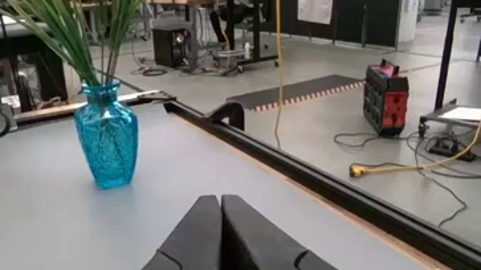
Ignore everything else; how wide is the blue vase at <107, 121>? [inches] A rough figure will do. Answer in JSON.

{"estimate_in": 3}

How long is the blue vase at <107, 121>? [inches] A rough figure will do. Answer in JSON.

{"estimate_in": 5}

